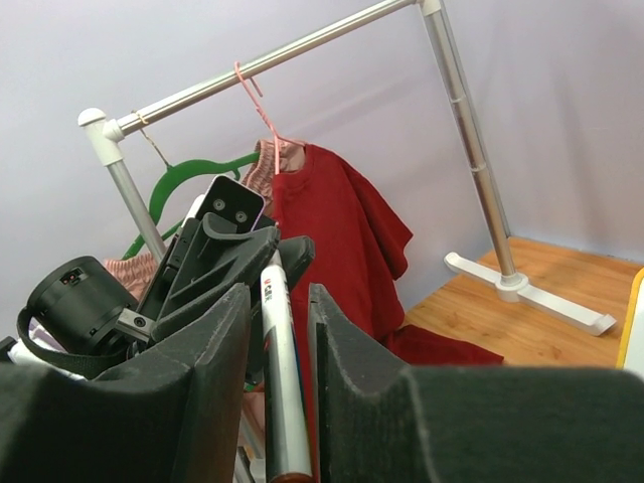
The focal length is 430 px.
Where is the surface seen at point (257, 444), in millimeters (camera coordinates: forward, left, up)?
(646, 98, -305)

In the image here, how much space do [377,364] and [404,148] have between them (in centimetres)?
83.7

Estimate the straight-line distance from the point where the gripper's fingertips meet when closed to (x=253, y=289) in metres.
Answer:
0.04

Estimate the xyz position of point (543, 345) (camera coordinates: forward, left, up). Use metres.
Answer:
(0.675, -0.335, -0.158)

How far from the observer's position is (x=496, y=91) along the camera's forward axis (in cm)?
83.6

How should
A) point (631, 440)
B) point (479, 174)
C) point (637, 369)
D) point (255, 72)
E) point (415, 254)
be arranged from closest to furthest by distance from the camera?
point (631, 440), point (637, 369), point (255, 72), point (479, 174), point (415, 254)

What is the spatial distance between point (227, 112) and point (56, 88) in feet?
0.84

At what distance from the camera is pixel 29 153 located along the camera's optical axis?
1.955 feet

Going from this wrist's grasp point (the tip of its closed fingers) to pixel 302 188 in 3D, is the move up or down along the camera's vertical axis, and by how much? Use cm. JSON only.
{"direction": "up", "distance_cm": 9.6}

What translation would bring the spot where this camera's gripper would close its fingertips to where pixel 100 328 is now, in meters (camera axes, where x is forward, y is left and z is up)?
(0.120, 0.127, -0.037)

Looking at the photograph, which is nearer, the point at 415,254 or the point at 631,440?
the point at 631,440

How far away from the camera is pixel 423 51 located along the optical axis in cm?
85.2

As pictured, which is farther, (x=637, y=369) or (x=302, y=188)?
(x=302, y=188)

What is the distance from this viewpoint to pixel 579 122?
2.396 ft

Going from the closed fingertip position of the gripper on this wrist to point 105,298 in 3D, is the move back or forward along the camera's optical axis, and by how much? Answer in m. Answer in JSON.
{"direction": "forward", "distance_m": 0.131}

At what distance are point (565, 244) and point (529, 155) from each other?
0.633 feet

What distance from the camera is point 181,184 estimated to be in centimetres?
60.4

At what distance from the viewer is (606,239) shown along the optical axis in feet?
2.62

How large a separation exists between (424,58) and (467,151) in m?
0.27

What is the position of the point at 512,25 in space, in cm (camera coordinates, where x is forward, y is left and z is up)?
(74.1, -32.0, 36.4)

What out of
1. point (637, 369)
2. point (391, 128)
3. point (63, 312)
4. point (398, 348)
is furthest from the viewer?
point (391, 128)

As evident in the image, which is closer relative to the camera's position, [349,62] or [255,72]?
[255,72]

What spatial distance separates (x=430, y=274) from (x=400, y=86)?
0.40m

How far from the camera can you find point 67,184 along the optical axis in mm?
624

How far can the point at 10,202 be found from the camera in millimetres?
597

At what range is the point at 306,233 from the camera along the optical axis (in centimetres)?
63.2

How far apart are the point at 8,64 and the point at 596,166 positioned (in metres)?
0.92
